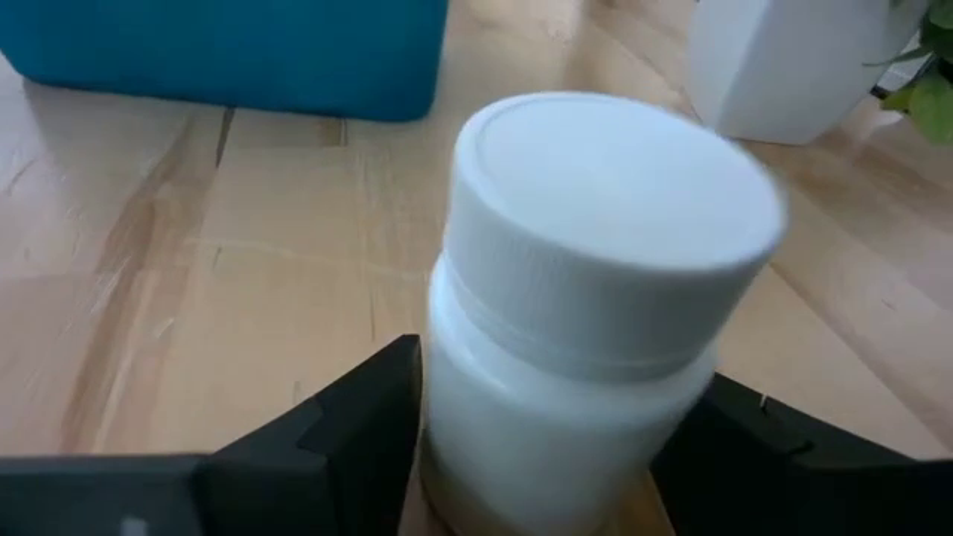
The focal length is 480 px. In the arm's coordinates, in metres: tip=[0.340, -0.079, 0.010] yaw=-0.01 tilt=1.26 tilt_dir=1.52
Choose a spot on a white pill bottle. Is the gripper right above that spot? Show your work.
White pill bottle: at (617, 218)
Spot straight below the gripper: (525, 357)
Offset right in the picture: about -0.002 m
Offset up in the picture: about -0.030 m (measured parallel to the ground, though from here the point appears above the landing spot)
Picture right, in the arm's axes = (cos(yaw), sin(yaw)) = (cos(-0.01), sin(-0.01)) = (1.000, -0.010)
Picture up, in the arm's axes = (-sin(yaw), cos(yaw)) = (0.010, 1.000)
Move = offset right * picture right + offset up * picture up = -0.002 * (1.000, -0.010) + (-0.030) * (0.010, 1.000) = (-0.002, -0.030) m
Target = tip + move = (0.340, -0.079) + (-0.002, -0.030) = (0.338, -0.109) m
Length of the move = sqrt((-0.002)^2 + (-0.030)^2) = 0.030 m
Lined up (within 0.02 m)? 0.030 >= 0.02, so no
